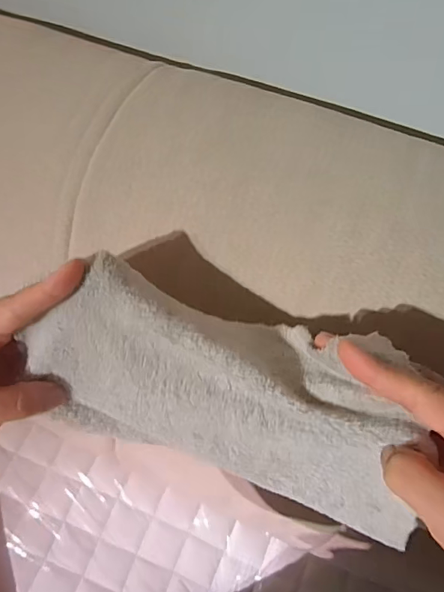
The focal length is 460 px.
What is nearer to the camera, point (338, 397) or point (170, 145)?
point (338, 397)

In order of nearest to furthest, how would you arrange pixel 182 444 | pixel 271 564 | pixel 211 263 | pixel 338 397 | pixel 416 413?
pixel 416 413 < pixel 338 397 < pixel 182 444 < pixel 211 263 < pixel 271 564

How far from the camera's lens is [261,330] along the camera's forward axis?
0.978 ft

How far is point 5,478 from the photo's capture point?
0.871 metres

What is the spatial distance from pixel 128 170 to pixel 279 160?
0.108 metres

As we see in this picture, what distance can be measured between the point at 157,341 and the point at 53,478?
70.0 cm

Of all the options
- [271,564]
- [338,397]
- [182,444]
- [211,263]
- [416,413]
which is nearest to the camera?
[416,413]

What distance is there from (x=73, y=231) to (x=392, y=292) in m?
0.231

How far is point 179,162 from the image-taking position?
0.325 meters

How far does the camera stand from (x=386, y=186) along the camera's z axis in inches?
12.25

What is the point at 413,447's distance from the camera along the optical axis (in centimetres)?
25.1

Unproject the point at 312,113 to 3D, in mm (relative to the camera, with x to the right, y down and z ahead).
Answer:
(67, -136, 344)

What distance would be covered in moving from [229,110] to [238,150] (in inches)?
1.53

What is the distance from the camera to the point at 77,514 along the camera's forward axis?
2.726ft

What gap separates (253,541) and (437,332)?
658 mm

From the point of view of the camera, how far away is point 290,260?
309 millimetres

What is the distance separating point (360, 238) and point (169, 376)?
0.151m

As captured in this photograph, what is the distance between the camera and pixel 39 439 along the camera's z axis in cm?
88.2

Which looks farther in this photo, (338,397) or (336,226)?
(336,226)

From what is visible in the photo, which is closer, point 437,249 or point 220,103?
point 437,249

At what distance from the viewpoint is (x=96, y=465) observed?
85.7 centimetres

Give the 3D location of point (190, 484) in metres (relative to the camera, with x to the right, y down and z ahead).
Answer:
(-0.056, 0.337, 0.830)

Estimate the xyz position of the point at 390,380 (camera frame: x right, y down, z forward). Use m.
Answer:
(0.085, 0.043, 0.234)
